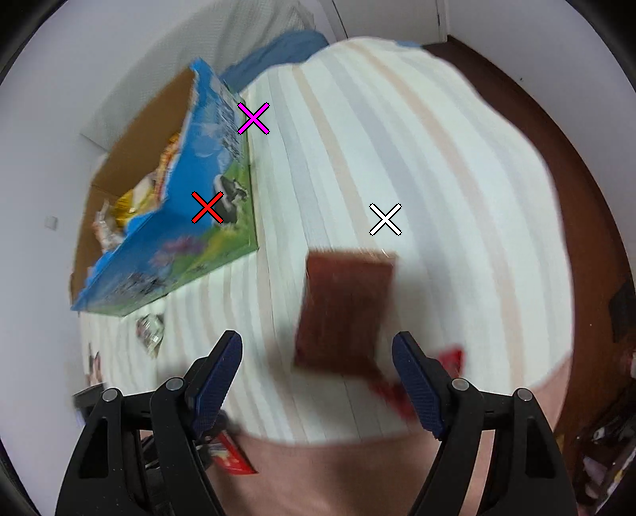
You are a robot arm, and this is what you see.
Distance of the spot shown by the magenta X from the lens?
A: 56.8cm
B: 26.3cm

B

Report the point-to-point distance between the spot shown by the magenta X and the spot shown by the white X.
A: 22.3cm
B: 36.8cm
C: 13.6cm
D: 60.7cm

A

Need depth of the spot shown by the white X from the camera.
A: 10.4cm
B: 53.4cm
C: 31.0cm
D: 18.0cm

D

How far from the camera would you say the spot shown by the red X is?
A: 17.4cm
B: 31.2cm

A

